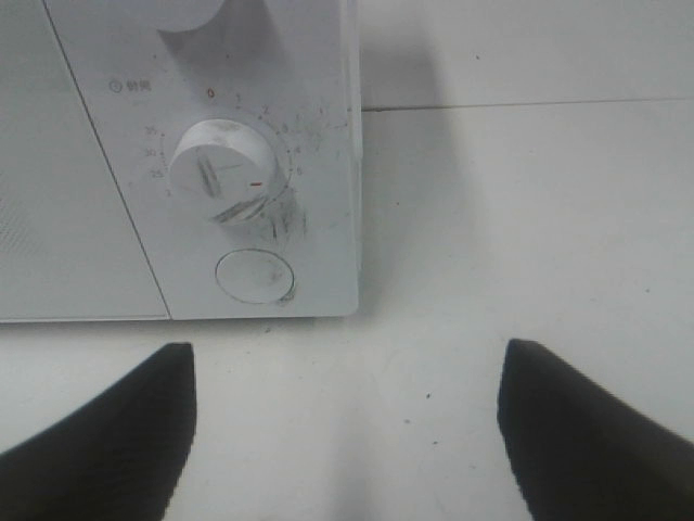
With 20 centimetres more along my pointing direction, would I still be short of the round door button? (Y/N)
N
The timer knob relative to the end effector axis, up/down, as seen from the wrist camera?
2.9 centimetres up
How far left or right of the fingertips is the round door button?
3.9 centimetres to the left
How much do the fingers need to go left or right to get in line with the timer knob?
4.1 centimetres to the left
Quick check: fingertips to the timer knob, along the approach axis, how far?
8.4 centimetres
